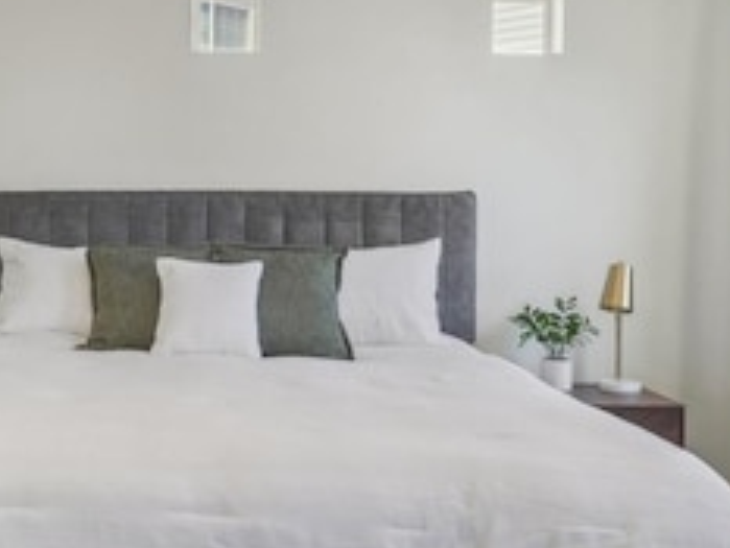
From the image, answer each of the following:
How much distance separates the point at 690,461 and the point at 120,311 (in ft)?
6.66

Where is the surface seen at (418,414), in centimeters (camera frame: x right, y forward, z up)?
(12, 253, -35)

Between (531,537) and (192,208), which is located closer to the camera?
(531,537)

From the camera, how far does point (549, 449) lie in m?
2.27

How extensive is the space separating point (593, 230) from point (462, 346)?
3.31ft

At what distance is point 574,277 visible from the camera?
4432 millimetres

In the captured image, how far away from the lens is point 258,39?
4199mm

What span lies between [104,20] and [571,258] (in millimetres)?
2288

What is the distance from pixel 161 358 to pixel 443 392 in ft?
3.22

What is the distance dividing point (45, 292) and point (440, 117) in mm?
1850

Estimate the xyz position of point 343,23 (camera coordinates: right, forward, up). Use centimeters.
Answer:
(-11, 423, 110)

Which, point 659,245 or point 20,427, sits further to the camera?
point 659,245

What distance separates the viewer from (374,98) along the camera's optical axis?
4.28 m

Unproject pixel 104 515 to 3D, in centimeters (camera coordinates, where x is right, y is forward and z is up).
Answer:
(-53, 194, -48)

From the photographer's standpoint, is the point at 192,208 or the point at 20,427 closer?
the point at 20,427

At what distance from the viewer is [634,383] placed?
429 centimetres

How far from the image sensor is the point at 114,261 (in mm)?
3686

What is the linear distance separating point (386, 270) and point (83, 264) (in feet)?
3.97

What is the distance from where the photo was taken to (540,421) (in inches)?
99.4

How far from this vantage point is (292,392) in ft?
8.97

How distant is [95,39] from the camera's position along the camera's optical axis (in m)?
4.09
